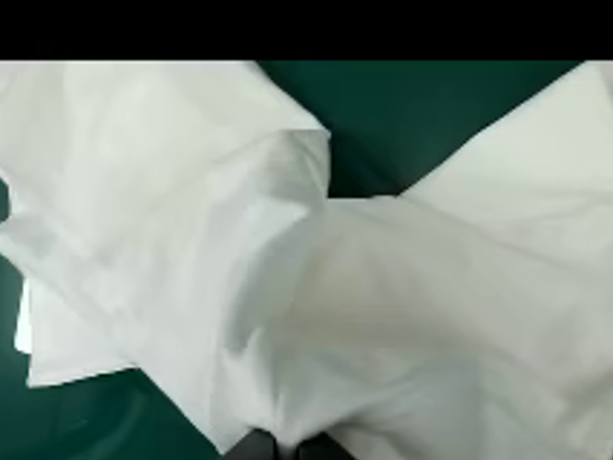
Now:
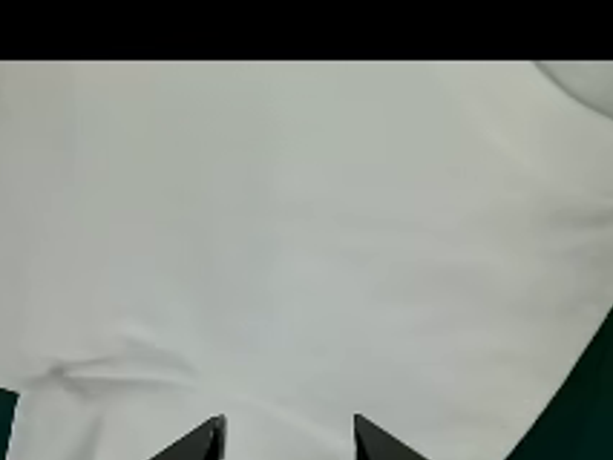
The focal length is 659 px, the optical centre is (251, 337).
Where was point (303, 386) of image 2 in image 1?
out of view
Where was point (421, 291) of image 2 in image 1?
out of view
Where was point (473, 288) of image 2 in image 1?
out of view
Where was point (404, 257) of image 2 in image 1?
out of view
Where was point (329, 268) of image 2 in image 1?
out of view
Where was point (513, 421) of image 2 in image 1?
out of view
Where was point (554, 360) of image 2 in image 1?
out of view
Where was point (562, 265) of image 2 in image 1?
out of view
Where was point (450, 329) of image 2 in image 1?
out of view
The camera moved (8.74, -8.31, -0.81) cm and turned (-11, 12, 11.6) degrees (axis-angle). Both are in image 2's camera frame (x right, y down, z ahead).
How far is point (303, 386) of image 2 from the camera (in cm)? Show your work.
Match in image 1: out of view, so can't triangulate
Depth by eye ~ 34.3 cm
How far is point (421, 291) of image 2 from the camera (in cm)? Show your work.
Match in image 1: out of view, so can't triangulate
Depth by eye ~ 30.6 cm
